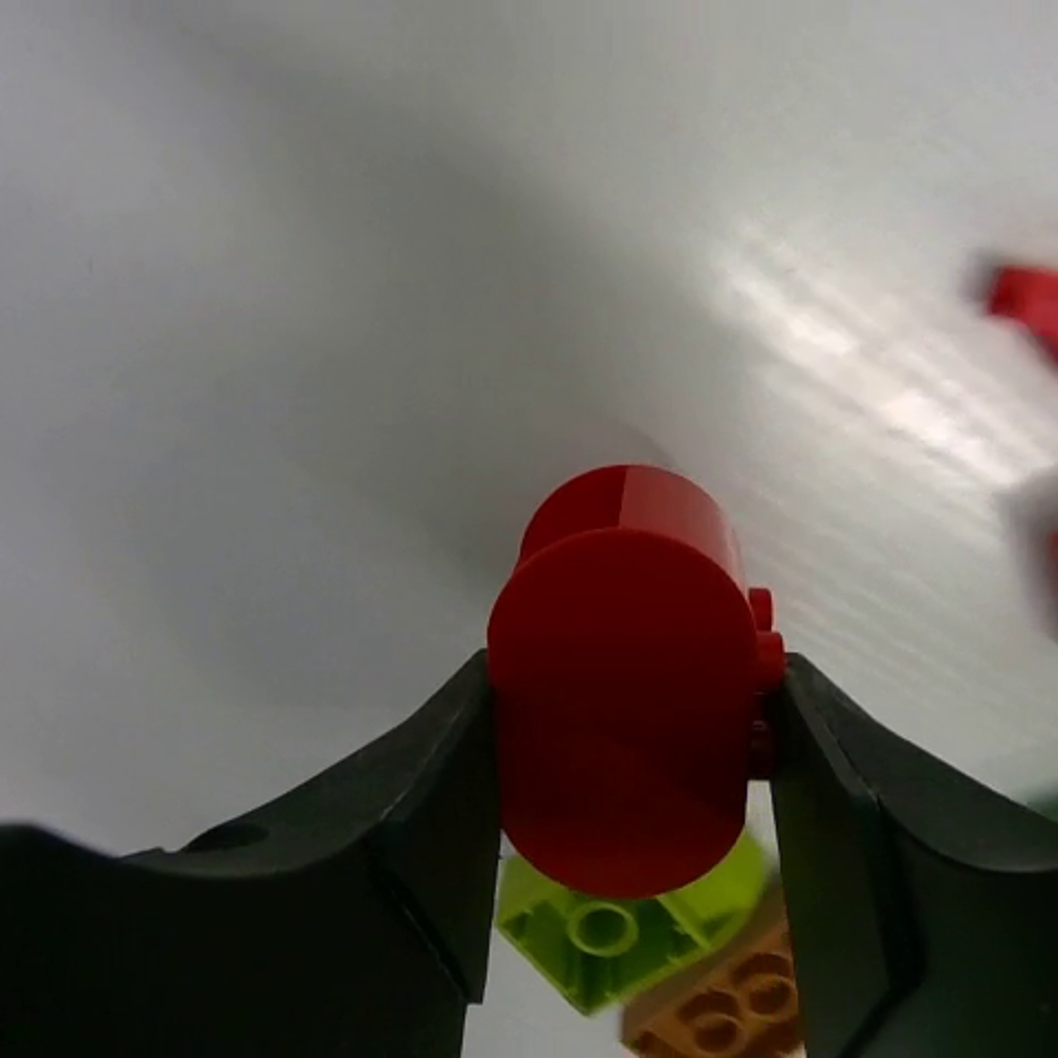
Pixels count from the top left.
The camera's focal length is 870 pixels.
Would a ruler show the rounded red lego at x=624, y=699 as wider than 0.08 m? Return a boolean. false
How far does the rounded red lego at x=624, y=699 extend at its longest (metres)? 0.069 m
